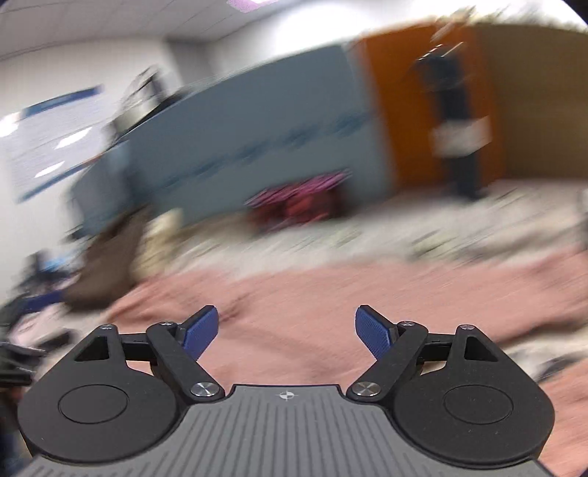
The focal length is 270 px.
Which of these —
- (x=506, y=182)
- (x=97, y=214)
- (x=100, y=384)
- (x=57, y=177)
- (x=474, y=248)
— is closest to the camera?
(x=100, y=384)

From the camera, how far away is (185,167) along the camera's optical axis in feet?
1.528

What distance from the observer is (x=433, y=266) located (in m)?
0.224

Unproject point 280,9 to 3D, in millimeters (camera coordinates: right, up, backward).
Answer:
(-82, 3333, -2823)

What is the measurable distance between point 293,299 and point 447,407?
0.713ft

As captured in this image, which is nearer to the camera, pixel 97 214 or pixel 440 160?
pixel 440 160

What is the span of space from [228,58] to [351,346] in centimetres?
448.4

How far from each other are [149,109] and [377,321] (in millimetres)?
607

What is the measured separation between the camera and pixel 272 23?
2.991 m

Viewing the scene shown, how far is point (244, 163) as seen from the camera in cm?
44.2

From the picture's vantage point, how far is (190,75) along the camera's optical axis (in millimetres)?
3006

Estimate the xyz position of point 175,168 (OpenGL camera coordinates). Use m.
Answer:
(-0.207, 0.141, -0.471)

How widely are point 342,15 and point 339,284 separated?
401.8cm

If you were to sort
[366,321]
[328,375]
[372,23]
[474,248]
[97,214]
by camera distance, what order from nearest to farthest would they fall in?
[366,321], [328,375], [474,248], [97,214], [372,23]

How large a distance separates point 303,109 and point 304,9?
389.4 cm

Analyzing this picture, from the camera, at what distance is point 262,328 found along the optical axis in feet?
0.782

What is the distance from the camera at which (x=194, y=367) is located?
0.217 feet

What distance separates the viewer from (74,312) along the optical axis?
16.07 inches

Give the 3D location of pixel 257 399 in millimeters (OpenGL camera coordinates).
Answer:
(-6, -34, -52)

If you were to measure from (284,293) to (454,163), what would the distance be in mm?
288

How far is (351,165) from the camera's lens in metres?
0.410

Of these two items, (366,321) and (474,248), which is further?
(474,248)

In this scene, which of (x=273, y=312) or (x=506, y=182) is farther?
(x=506, y=182)
